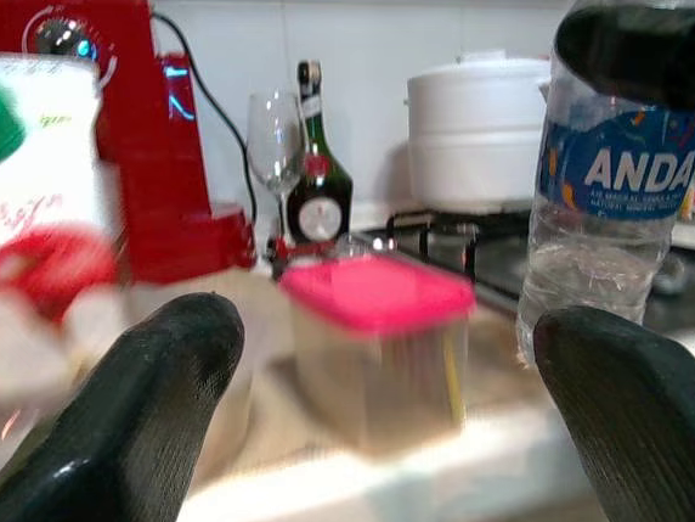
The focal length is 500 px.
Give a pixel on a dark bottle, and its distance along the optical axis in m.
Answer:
(317, 194), 0.641 m

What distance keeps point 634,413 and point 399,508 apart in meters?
0.172

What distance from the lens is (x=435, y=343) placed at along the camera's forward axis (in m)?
0.206

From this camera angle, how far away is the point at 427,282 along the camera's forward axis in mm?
227

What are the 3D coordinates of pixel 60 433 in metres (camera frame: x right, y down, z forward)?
(-0.034, 0.020, 0.057)

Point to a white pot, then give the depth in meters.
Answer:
(478, 132), 0.567 meters

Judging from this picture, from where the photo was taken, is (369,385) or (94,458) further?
(369,385)

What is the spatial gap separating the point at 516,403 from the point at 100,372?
0.221 meters

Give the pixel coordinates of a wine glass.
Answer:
[273,140]

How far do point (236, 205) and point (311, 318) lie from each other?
17.35 inches

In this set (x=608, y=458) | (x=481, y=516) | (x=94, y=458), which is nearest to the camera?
(x=94, y=458)

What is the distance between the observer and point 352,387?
0.665 ft

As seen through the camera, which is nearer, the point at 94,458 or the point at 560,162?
the point at 94,458

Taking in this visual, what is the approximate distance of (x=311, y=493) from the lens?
19.9 centimetres

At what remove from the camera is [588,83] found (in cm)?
17.9

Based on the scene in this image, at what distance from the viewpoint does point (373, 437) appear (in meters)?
0.207

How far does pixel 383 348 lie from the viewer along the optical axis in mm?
194

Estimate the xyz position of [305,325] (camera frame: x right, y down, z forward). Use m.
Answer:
(-0.020, 0.030, 0.234)

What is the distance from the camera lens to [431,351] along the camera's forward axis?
206 mm
